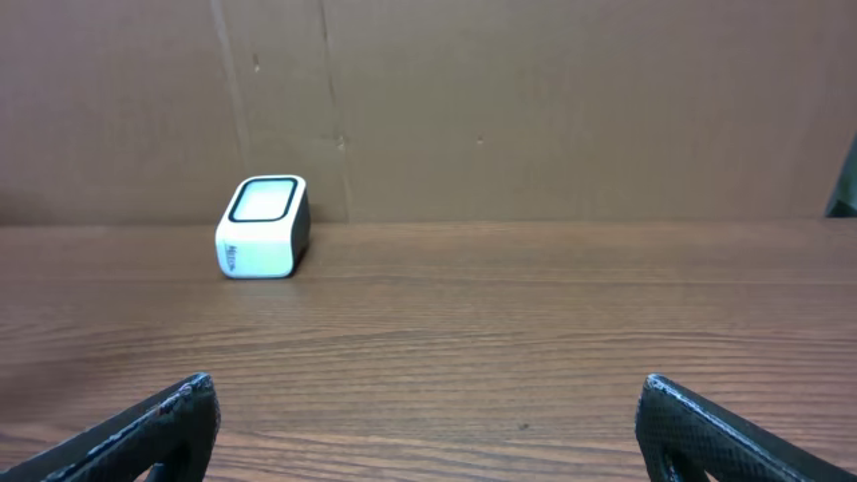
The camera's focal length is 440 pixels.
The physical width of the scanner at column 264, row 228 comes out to 110mm.
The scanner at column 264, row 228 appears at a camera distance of 498mm.
